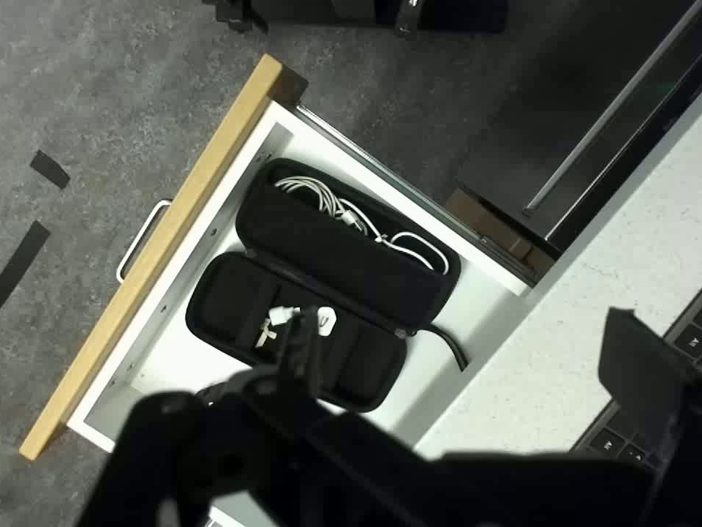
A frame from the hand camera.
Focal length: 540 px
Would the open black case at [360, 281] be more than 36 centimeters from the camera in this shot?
Yes.
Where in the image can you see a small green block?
I can't tell, because I don't see any small green block.
